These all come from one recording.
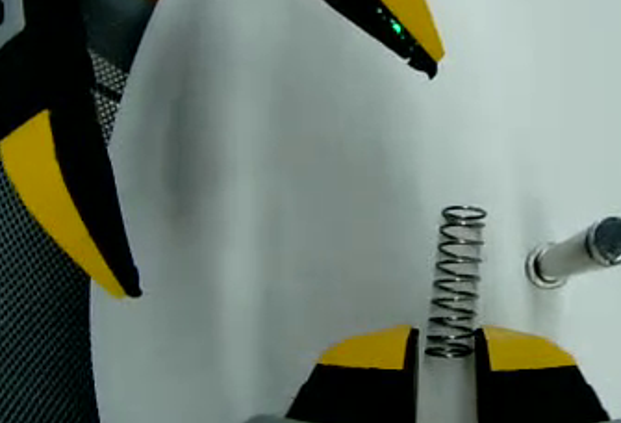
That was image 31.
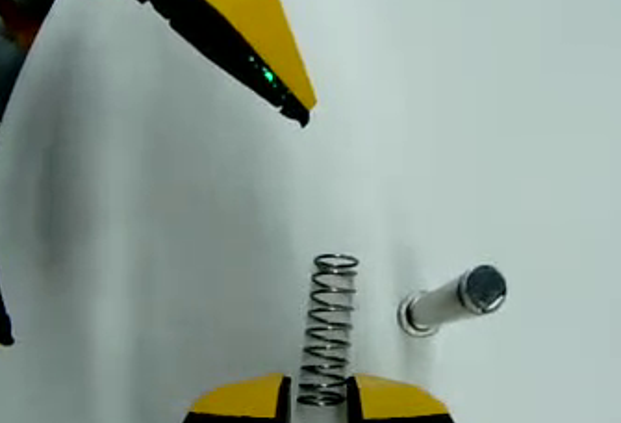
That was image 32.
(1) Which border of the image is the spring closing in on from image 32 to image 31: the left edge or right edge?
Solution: Right edge.
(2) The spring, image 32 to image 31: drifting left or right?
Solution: Right.
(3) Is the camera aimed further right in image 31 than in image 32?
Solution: No.
